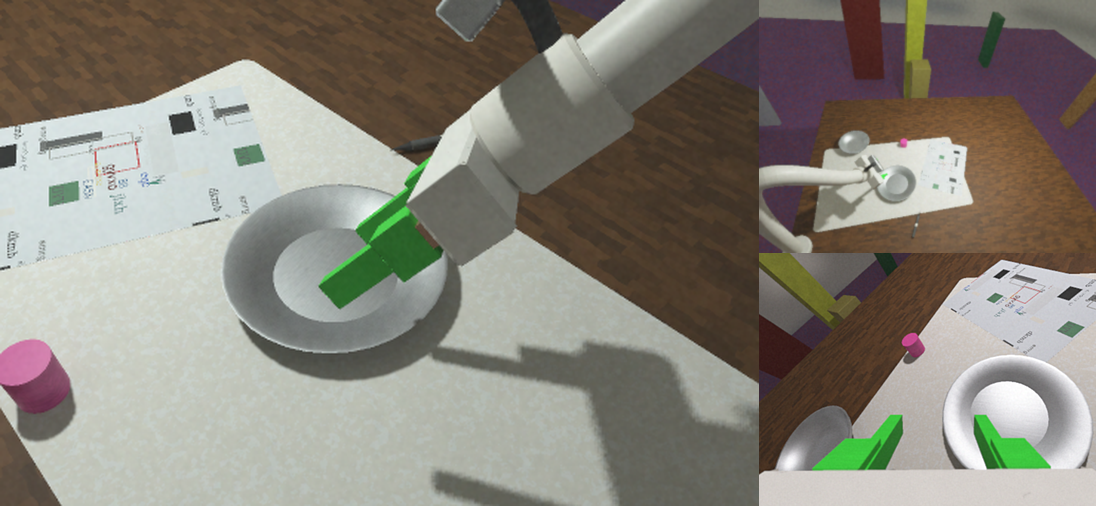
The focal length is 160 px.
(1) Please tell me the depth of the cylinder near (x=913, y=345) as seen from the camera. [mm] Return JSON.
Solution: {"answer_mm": 329}
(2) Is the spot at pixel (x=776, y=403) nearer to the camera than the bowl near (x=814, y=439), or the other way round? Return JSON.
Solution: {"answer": "bowl near (x=814, y=439)"}
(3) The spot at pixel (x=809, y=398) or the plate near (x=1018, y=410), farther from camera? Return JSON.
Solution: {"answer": "spot at pixel (x=809, y=398)"}
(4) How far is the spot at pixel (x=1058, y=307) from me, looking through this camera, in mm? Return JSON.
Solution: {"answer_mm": 268}
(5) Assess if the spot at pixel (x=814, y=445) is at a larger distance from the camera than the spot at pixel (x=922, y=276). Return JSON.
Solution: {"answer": false}
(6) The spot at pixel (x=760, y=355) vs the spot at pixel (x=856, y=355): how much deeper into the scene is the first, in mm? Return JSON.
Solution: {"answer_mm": 1287}
